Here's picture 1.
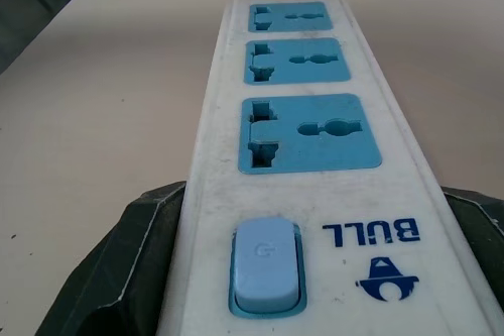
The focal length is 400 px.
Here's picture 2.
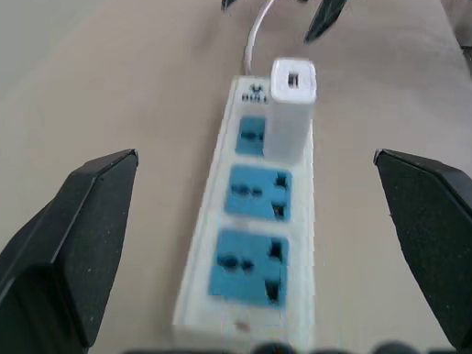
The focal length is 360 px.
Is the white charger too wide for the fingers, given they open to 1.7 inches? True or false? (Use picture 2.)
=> false
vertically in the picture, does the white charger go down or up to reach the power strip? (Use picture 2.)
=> down
